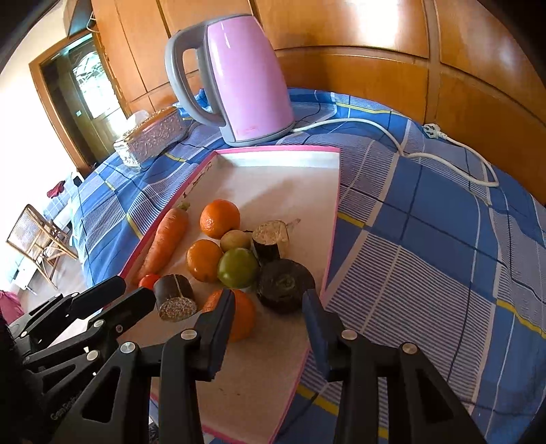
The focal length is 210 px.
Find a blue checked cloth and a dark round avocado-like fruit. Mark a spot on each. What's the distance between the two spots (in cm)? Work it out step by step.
Blue checked cloth: pixel (439, 259), depth ≈ 15.3 cm
Dark round avocado-like fruit: pixel (283, 282), depth ≈ 14.4 cm
Difference across the image ≈ 15.5 cm
Depth difference = 15.3 - 14.4 = 0.9 cm
Total distance = sqrt(difference across the image^2 + depth difference^2) = sqrt(15.5^2 + 0.9^2) = 15.5 cm
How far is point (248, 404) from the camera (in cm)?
11.1
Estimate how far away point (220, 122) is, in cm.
29.7
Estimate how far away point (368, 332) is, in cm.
13.0
